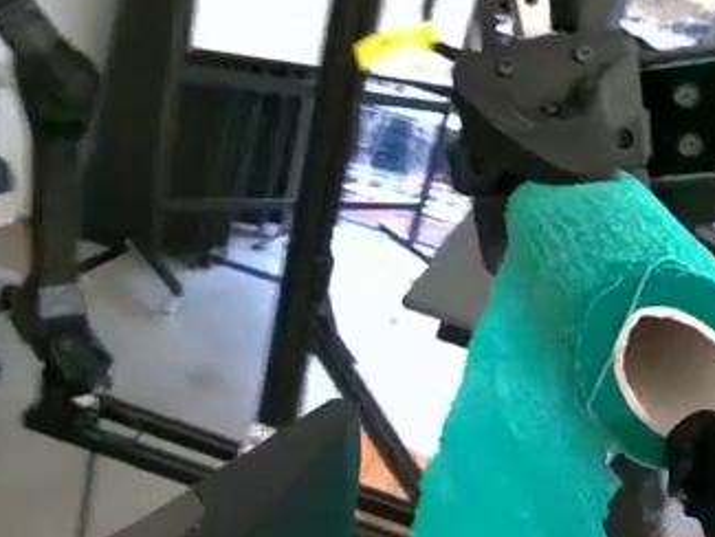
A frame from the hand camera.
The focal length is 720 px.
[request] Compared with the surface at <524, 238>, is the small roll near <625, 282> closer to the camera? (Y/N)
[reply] Y
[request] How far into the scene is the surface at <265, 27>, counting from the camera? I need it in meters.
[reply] 2.768 meters
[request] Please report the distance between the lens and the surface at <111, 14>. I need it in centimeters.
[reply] 304.4 centimeters
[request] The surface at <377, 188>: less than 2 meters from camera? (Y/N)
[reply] N
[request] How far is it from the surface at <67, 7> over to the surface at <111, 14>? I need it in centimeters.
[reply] 19.1 centimeters
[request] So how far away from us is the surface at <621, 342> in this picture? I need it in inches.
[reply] 4.3 inches
